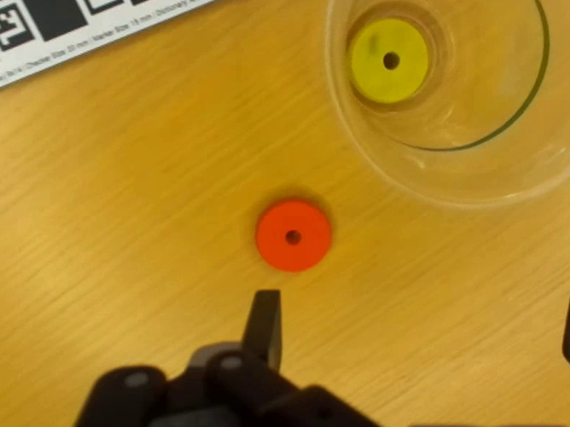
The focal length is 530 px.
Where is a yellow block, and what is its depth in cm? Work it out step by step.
Pixel: (403, 75)
Edge pixels: (385, 17), (392, 104)
Span in the image = sqrt((392 - 385)^2 + (104 - 17)^2) = 87 px
Physical span: about 3.8 cm
Distance from the camera = focal length * physical span / span in the image = 530 * 3.8 / 87 = 23.1 cm
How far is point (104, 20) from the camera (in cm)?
22.4
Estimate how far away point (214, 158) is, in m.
0.253
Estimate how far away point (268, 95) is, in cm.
24.8
